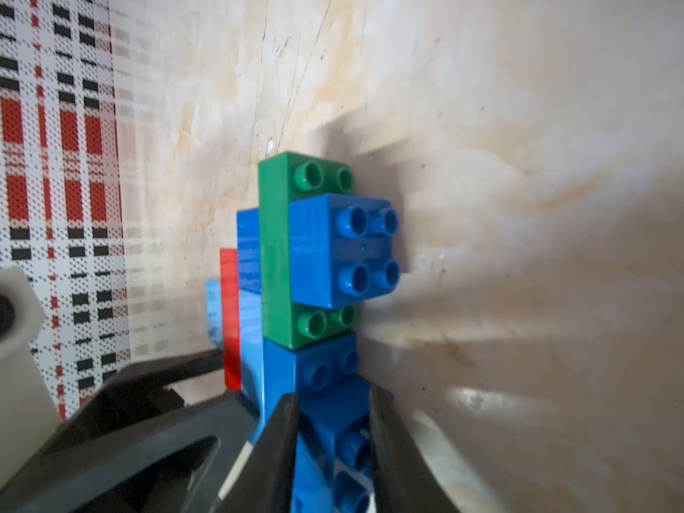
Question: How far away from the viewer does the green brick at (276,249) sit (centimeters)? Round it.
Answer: ~10 cm

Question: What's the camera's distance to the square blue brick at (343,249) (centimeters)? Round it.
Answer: ~9 cm

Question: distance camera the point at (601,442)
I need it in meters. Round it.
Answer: ~0.07 m

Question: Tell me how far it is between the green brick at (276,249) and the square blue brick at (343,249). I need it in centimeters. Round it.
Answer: ~3 cm

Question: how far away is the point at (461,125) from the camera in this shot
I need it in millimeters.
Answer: ~86 mm

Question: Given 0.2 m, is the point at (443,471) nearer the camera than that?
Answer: yes

